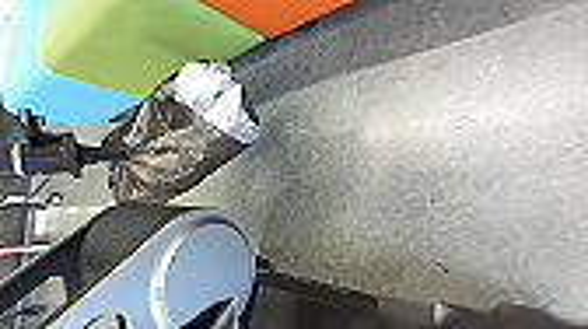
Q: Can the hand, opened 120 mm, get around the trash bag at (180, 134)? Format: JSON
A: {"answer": false}
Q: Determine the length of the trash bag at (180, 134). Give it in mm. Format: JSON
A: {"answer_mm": 347}
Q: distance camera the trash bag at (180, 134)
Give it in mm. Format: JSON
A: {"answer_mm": 630}
